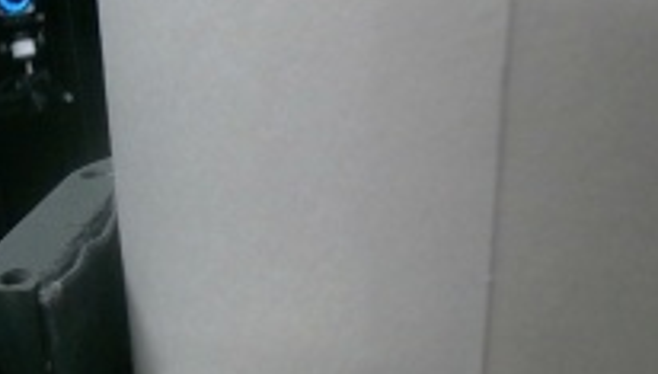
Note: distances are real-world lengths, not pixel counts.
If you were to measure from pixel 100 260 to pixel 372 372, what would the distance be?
0.03 metres

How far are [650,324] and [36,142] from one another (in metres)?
1.48

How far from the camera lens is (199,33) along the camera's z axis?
5.6cm

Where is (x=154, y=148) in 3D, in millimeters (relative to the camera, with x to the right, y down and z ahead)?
(-16, -4, 63)

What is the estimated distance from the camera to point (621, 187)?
0.06 metres

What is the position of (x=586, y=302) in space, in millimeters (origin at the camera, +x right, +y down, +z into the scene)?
(22, 10, 59)

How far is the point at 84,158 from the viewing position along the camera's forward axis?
1403mm

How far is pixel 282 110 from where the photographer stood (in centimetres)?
5.5

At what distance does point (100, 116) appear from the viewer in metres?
1.40

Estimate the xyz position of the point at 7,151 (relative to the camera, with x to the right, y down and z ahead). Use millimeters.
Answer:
(-645, -72, 1411)

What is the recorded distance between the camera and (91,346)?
7.4cm

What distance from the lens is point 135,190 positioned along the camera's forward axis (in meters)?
0.07

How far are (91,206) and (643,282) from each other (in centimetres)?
6.0

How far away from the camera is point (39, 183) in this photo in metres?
1.42

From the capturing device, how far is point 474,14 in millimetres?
50

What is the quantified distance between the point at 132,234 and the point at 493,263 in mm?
35
